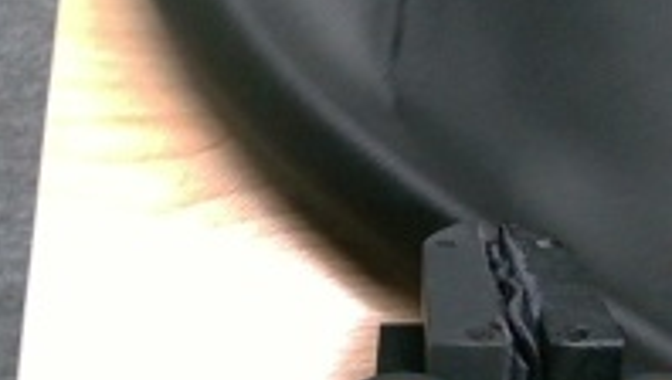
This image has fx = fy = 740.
point 375,307 camera distance = 12 centimetres
camera-to-point 222,201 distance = 13 centimetres
point 599,245 depth estimate = 12 centimetres
direct distance point 222,201–point 622,286 = 7 centimetres
camera-to-point 520,239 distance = 10 centimetres
distance camera to point 622,286 = 11 centimetres
sensor-to-point 425,117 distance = 13 centimetres
distance between point 249,344 and point 375,307 = 2 centimetres
